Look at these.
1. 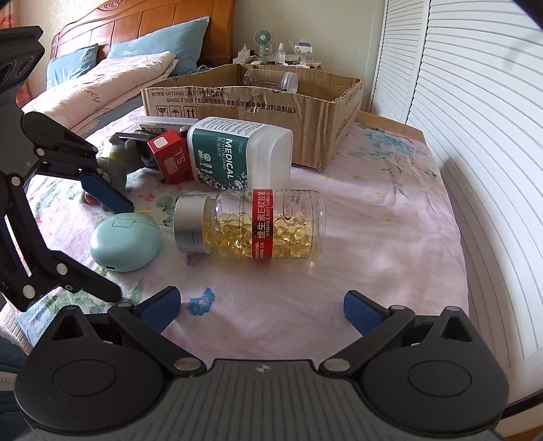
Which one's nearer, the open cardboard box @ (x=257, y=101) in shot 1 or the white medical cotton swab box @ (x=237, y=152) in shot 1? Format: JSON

{"result": "white medical cotton swab box"}

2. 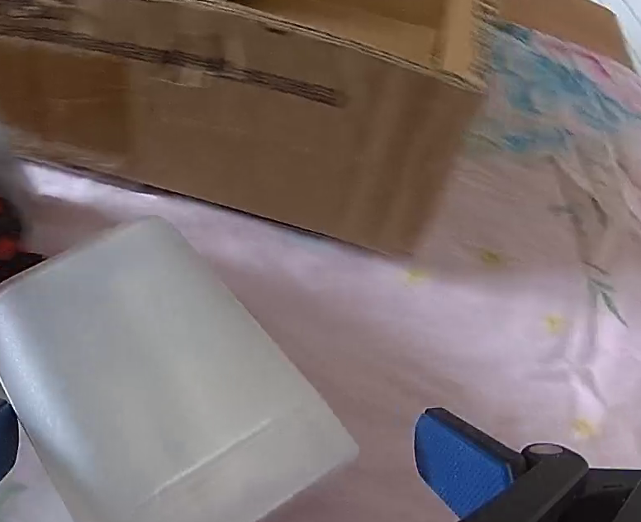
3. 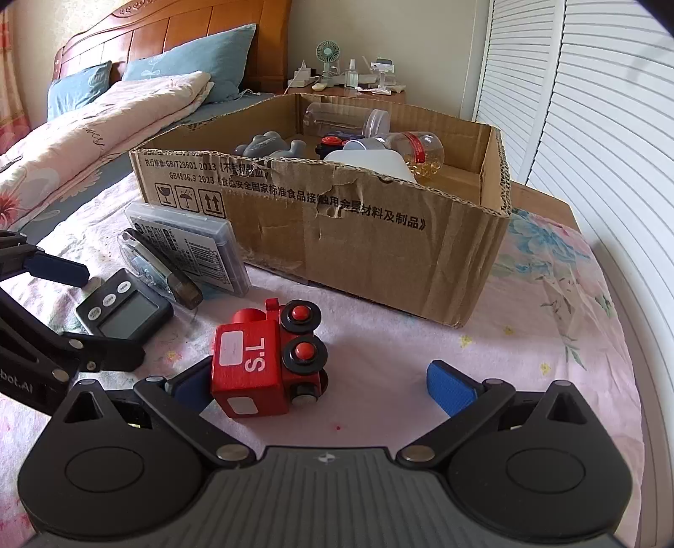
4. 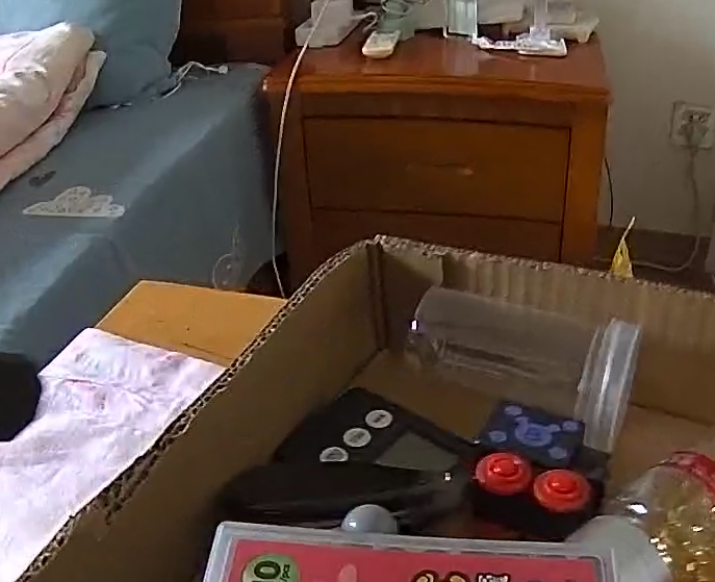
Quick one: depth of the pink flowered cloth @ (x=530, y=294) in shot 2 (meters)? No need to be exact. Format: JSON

{"result_m": 0.22}

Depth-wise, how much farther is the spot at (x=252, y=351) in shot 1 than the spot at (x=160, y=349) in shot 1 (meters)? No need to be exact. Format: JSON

{"result_m": 0.07}

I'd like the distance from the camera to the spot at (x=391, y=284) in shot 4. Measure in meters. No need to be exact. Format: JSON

{"result_m": 0.36}

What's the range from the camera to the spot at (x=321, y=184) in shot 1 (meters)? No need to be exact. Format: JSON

{"result_m": 0.24}

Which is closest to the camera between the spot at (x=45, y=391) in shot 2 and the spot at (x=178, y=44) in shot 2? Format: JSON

{"result": "spot at (x=45, y=391) in shot 2"}

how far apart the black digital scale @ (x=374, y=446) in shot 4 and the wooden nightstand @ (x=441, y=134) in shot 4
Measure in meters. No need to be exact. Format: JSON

{"result_m": 0.82}

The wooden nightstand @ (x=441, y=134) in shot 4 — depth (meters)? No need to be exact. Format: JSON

{"result_m": 1.06}

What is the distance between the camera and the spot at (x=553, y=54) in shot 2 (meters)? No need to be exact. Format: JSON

{"result_m": 0.32}

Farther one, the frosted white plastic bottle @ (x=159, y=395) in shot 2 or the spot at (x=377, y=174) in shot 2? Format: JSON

{"result": "spot at (x=377, y=174) in shot 2"}

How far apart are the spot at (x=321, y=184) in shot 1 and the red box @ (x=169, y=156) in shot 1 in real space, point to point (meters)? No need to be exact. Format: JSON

{"result_m": 0.15}

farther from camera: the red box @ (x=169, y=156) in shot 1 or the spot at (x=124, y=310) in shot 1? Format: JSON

{"result": "red box @ (x=169, y=156) in shot 1"}

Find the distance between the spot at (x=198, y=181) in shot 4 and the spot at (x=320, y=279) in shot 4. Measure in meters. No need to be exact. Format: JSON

{"result_m": 0.66}

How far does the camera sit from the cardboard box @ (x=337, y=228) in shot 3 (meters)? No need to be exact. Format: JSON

{"result_m": 0.15}

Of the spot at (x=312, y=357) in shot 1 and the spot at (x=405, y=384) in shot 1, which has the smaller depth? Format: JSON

{"result": "spot at (x=405, y=384) in shot 1"}

